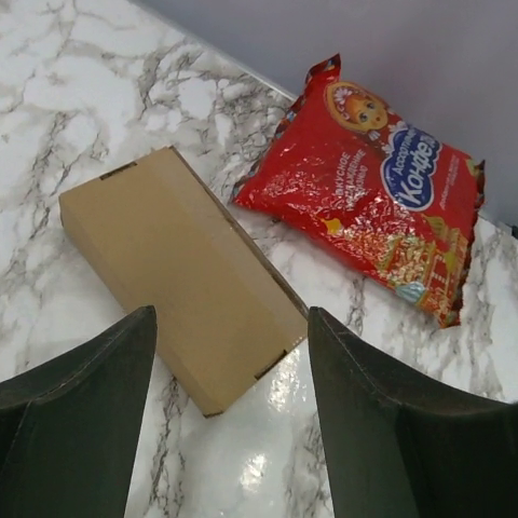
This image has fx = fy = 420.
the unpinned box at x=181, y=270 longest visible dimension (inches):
7.0
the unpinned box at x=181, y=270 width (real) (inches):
4.0
